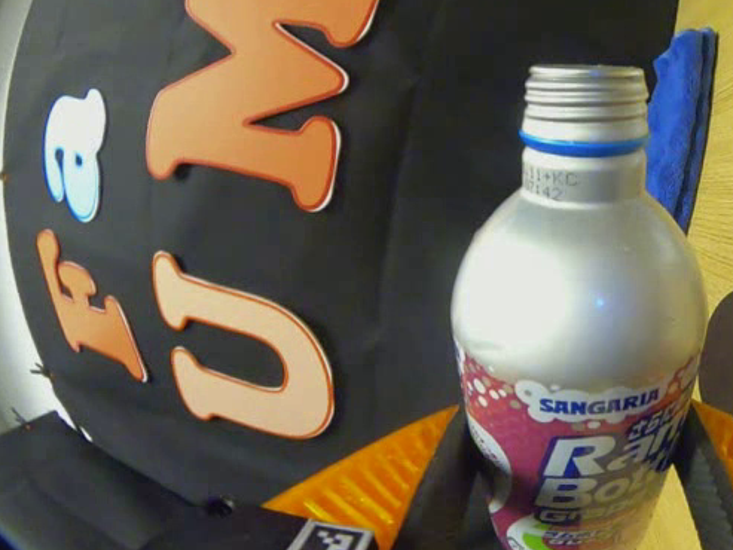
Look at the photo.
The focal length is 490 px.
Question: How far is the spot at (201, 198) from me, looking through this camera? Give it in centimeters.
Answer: 62.3 cm or so.

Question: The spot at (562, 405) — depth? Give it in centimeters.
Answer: Approximately 8.5 cm.

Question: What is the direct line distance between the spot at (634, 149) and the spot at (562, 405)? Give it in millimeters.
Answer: About 59 mm.

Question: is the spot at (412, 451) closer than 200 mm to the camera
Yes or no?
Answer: Yes.

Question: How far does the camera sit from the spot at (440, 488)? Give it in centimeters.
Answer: That's 10.5 cm.

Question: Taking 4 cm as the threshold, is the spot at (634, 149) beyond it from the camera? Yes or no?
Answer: Yes.

